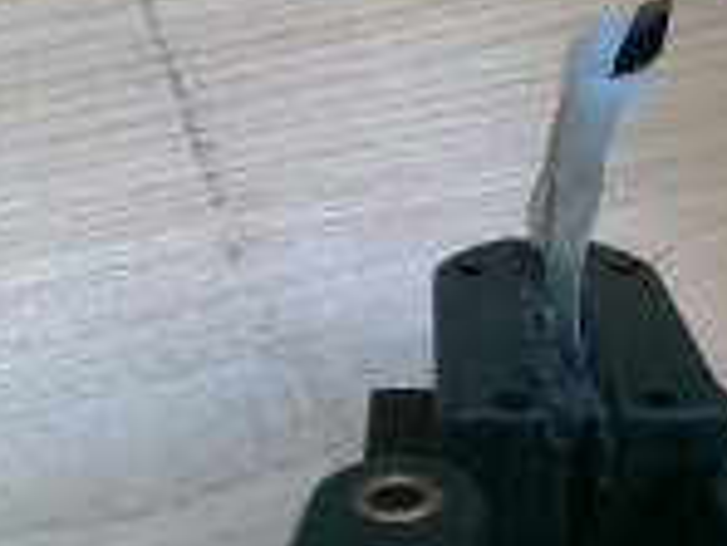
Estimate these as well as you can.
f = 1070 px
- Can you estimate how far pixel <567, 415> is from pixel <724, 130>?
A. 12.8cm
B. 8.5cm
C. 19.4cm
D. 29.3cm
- A
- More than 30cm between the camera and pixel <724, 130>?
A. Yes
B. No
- B
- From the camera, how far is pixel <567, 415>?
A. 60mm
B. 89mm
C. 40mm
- B
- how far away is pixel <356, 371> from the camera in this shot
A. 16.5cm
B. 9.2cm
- A
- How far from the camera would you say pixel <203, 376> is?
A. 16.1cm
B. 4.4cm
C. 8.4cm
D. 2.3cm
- A
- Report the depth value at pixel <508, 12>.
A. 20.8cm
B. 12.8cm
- A
